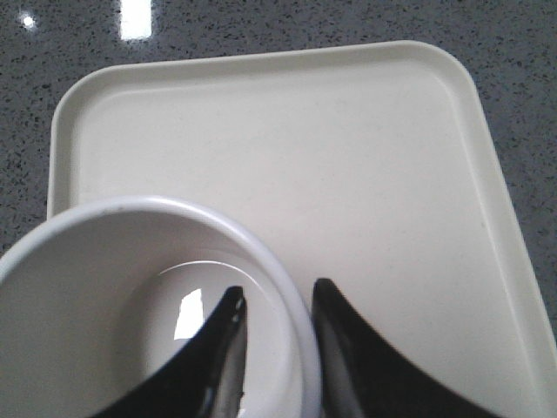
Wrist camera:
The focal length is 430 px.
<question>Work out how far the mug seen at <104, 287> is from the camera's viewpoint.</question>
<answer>15.5 centimeters</answer>
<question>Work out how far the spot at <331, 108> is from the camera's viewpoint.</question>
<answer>23.7 centimeters</answer>
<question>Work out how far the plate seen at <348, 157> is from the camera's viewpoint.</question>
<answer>22.8 centimeters</answer>
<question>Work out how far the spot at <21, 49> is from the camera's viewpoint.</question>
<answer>24.5 centimeters</answer>
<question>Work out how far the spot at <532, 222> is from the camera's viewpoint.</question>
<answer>22.0 centimeters</answer>
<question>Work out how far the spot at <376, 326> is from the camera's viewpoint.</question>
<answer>20.1 centimeters</answer>
